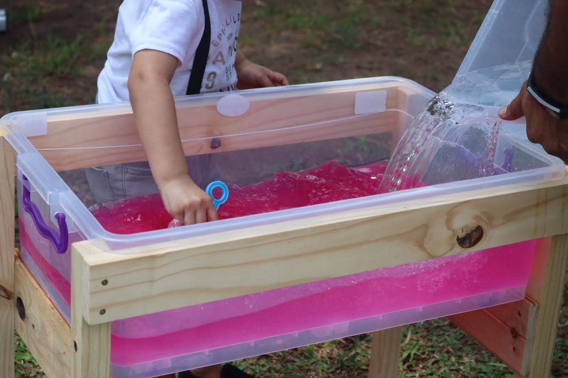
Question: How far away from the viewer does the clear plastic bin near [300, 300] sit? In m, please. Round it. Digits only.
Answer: 1.7

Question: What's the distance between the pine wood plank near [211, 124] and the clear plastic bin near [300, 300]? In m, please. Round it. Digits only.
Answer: 0.5

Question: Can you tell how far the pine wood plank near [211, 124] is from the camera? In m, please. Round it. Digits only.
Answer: 2.1

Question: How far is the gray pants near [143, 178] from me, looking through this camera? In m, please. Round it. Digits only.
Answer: 2.1

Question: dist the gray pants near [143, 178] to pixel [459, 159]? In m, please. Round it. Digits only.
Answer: 0.6

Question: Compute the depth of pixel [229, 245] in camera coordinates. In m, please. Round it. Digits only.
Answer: 1.6

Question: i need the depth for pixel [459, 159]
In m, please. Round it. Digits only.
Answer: 2.0

